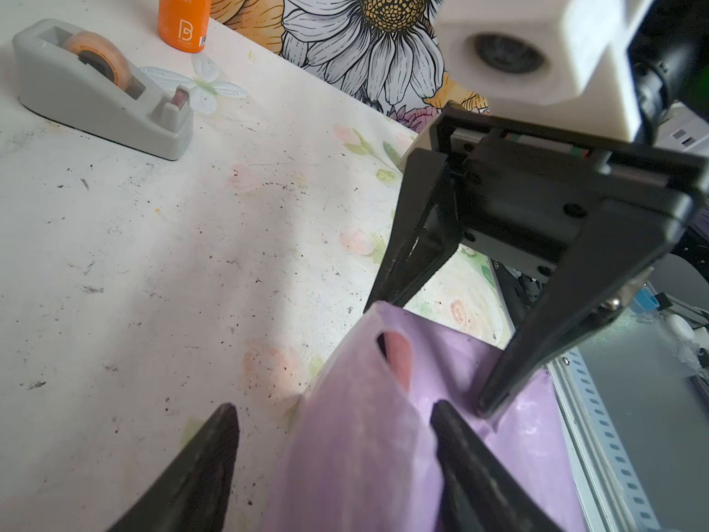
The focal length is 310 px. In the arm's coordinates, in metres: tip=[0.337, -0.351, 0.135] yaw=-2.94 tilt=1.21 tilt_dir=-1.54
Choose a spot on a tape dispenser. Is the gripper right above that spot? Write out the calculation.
Tape dispenser: at (96, 90)
Spot straight below the gripper: (333, 424)
Gap right in the image ~ -0.161 m
Gap up in the image ~ 0.215 m
Image right, in the arm's axes = (cos(yaw), sin(yaw)) = (cos(-2.94), sin(-2.94)) = (-0.980, -0.200)
Image up, in the arm's axes = (-sin(yaw), cos(yaw)) = (0.200, -0.980)
Move = gap right * image right + gap up * image up = -0.161 * (-0.980, -0.200) + 0.215 * (0.200, -0.980) = (0.201, -0.178) m
Target = tip + move = (0.337, -0.351) + (0.201, -0.178) = (0.538, -0.529) m
Distance to move = sqrt(0.201**2 + (-0.178)**2) = 0.268 m
Lined up (within 0.02 m)? 0.268 >= 0.02, so no
